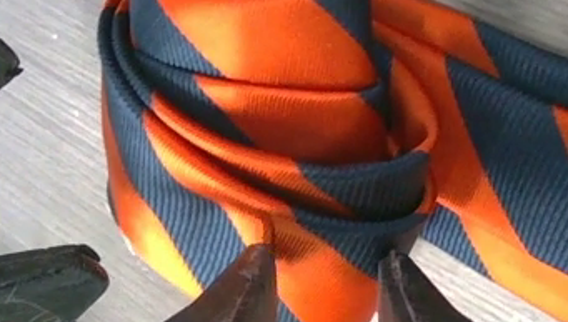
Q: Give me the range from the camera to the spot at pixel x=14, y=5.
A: roughly 10.2 in
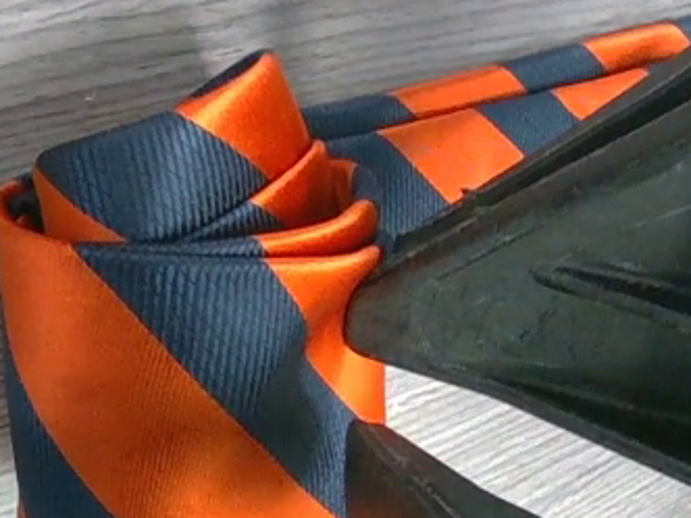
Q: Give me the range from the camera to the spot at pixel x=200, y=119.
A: roughly 5.1 in
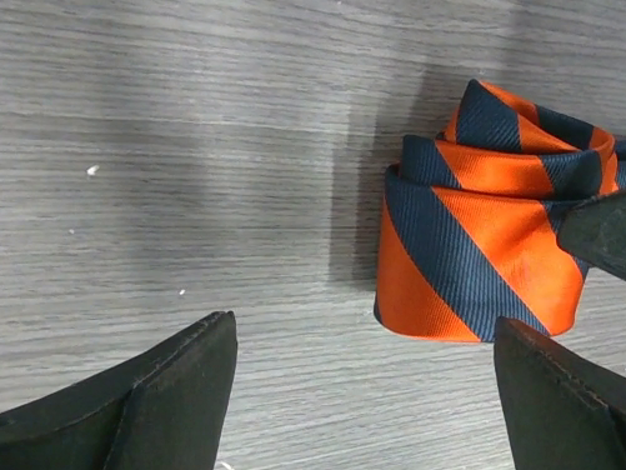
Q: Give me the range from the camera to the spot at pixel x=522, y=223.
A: roughly 6.2 in
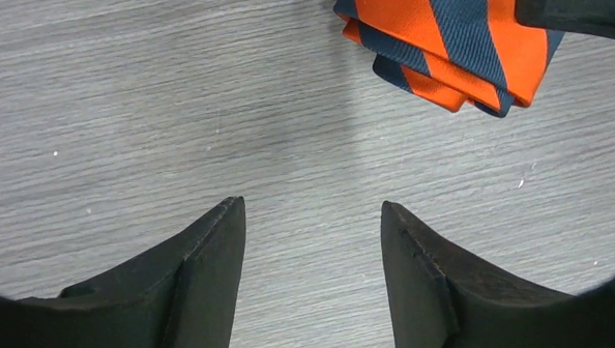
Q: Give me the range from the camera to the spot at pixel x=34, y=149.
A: roughly 7.9 in
